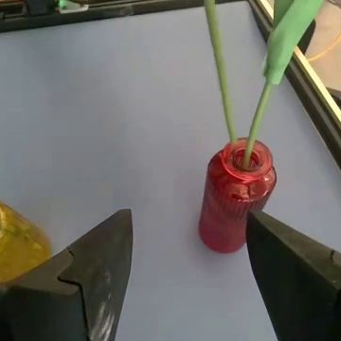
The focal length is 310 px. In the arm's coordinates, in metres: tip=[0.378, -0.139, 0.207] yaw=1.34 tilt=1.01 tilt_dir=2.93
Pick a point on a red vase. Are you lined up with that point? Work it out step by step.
Red vase: at (234, 200)
Where the gripper would land if it went straight down: (179, 333)
Gap right in the image ≈ 0.040 m
Gap up in the image ≈ 0.069 m
Image right, in the arm's axes = (cos(yaw), sin(yaw)) = (cos(1.34), sin(1.34)) = (0.229, 0.973)
Image up, in the arm's axes = (-sin(yaw), cos(yaw)) = (-0.973, 0.229)
Move = gap right * image right + gap up * image up = 0.040 * (0.229, 0.973) + 0.069 * (-0.973, 0.229) = (-0.058, 0.055) m
New position = tip + move = (0.378, -0.139) + (-0.058, 0.055) = (0.320, -0.084) m
Distance to move = sqrt((-0.058)^2 + 0.055^2) = 0.080 m
Lined up (within 0.02 m)? 0.080 >= 0.02, so no
